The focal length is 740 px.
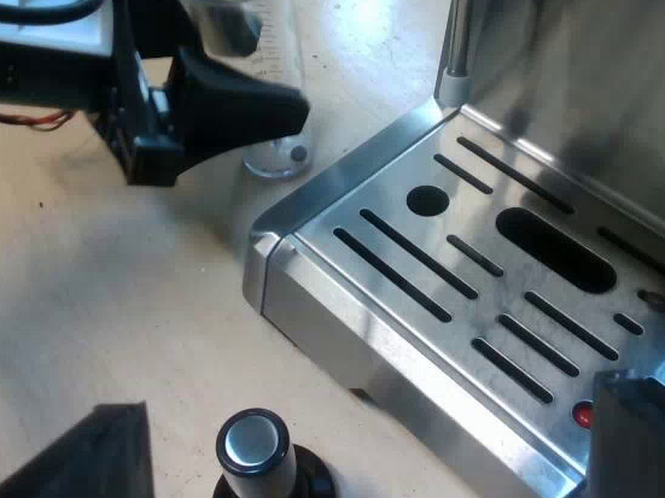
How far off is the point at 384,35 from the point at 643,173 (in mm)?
241

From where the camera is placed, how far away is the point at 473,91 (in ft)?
1.143

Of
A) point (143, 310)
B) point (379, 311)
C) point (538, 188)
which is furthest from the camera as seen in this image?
point (143, 310)

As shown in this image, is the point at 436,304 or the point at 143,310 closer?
the point at 436,304

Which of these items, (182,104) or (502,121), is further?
(502,121)

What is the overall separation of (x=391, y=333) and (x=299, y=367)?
70mm

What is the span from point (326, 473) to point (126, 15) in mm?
209

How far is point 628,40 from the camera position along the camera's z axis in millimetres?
274

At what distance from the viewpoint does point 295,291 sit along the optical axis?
312mm

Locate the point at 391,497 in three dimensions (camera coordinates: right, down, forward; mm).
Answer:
(24, 103, 301)

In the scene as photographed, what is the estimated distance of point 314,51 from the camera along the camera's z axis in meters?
0.488

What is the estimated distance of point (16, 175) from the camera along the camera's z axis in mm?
433

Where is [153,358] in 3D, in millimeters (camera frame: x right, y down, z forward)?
(-84, 52, 351)

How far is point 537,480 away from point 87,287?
9.49 inches

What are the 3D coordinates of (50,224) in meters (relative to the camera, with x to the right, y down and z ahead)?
(-0.152, -0.013, 0.408)

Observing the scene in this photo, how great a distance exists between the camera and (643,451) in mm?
92

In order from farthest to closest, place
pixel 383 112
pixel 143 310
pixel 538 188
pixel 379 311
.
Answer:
pixel 383 112, pixel 143 310, pixel 538 188, pixel 379 311

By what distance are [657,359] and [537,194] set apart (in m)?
0.091

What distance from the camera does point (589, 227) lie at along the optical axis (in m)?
0.312

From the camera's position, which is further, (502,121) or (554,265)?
(502,121)

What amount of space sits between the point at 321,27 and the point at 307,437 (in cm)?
29.5

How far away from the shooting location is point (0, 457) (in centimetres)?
32.5

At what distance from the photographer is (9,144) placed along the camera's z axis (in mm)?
450
